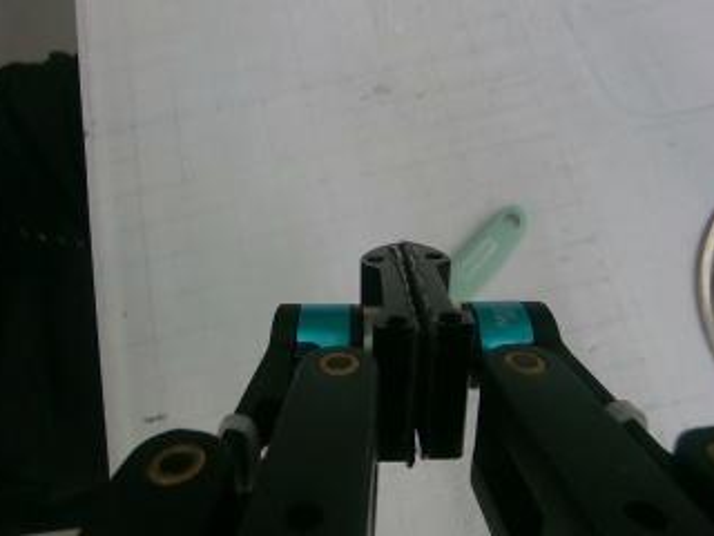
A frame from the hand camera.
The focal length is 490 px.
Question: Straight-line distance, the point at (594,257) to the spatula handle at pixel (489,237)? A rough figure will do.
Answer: 0.05 m

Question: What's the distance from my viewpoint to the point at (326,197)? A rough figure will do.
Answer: 0.24 m

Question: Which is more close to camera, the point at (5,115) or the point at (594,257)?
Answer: the point at (594,257)

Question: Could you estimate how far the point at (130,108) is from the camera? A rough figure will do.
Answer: 0.26 m

